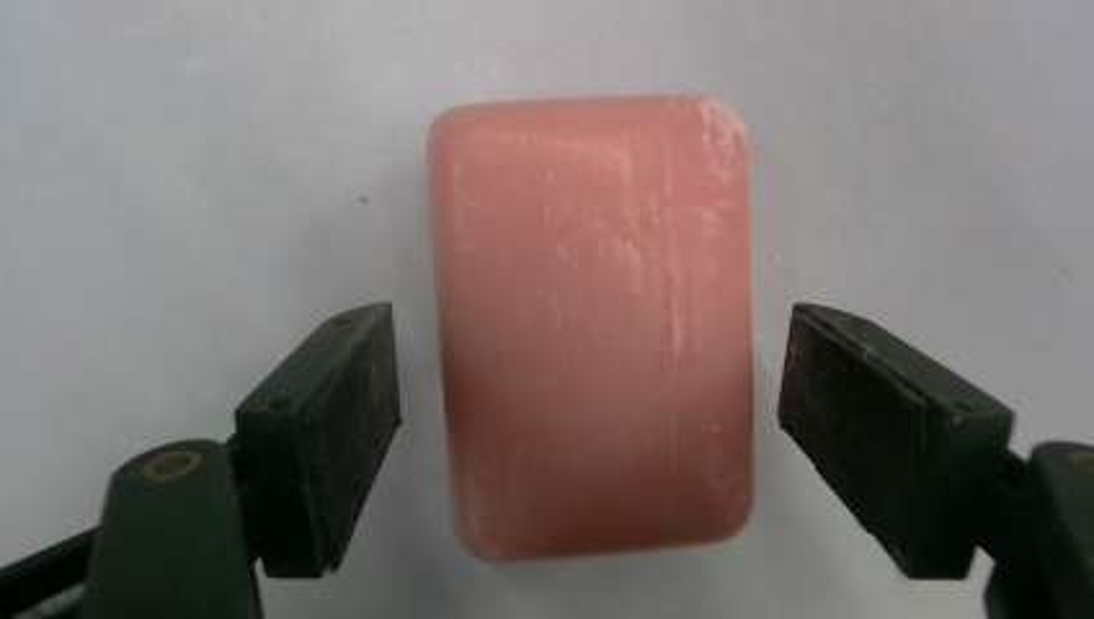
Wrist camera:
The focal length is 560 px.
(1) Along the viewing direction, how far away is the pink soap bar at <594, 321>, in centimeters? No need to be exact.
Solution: Maybe 9 centimeters.
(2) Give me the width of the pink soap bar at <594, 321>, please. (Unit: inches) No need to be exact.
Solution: Probably around 2 inches.
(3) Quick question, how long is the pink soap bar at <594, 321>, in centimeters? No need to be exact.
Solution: I make the pink soap bar at <594, 321> about 7 centimeters.
